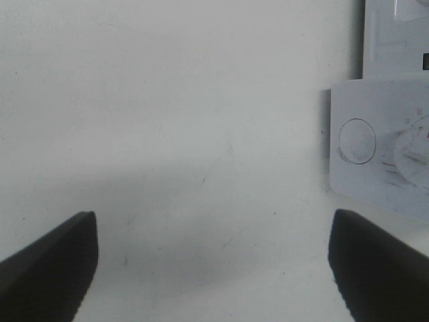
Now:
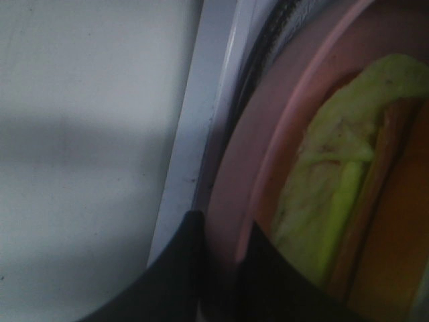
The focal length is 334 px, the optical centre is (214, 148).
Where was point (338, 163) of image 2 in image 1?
out of view
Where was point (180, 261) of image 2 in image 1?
on the gripper
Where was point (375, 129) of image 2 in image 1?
out of view
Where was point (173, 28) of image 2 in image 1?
out of view
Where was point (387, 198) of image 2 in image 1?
out of view
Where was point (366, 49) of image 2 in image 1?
out of view
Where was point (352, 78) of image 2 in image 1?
out of view
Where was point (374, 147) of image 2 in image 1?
out of view
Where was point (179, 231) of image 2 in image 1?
on the gripper
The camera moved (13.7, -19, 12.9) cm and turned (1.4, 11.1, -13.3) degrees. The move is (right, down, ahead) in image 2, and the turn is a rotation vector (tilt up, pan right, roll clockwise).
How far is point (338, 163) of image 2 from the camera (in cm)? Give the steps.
Match in image 1: out of view, so can't triangulate
Depth by eye ≈ 11.7 cm
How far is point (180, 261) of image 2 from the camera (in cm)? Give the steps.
Match in image 1: it moves with the camera, so can't triangulate
Depth by eye ≈ 8.2 cm
